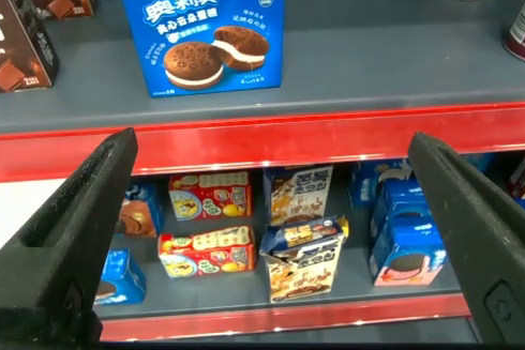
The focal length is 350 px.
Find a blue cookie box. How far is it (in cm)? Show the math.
Location: (205, 30)
Edge pixels: (132, 31), (283, 31)
Span in the image = 283 - 132 = 151 px
Actual span ≈ 10.8 cm
Depth = focal length * actual span / span in the image = 350 * 10.8 / 151 = 25.0 cm
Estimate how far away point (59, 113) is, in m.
0.283
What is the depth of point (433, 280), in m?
0.586
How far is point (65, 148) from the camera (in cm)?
27.9
